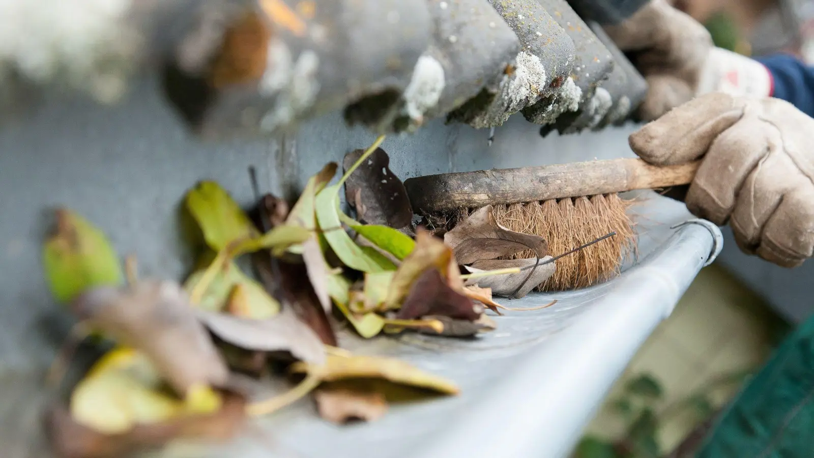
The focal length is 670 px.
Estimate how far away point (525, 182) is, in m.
0.479
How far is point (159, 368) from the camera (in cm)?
24.0
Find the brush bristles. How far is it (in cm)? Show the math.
Location: (572, 235)
Endpoints: (452, 215), (634, 248)
Size in pixels = √((634 - 452)² + (248 - 215)²) = 185 px
Real size ≈ 13.9 cm
Distance from the camera = focal length · real size / size in pixels = 670 · 13.9 / 185 = 50.3 cm
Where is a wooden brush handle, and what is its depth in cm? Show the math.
Location: (541, 182)
Endpoints: (407, 192), (695, 170)
Size in pixels = √((695 - 407)² + (192 - 170)²) = 289 px
Real size ≈ 21.1 cm
Distance from the camera = focal length · real size / size in pixels = 670 · 21.1 / 289 = 48.9 cm
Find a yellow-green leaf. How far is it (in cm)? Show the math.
Location: (375, 370)
Endpoints: (292, 365), (457, 386)
Size in pixels = √((457 - 292)² + (386 - 365)²) = 166 px
Real size ≈ 6.7 cm
Distance from the camera = focal length · real size / size in pixels = 670 · 6.7 / 166 = 27.0 cm
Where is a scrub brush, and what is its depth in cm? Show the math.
Location: (553, 207)
Endpoints: (409, 197), (688, 182)
Size in pixels = √((688 - 409)² + (197 - 182)²) = 279 px
Real size ≈ 20.7 cm
Distance from the camera = focal length · real size / size in pixels = 670 · 20.7 / 279 = 49.7 cm
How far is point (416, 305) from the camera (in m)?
0.319
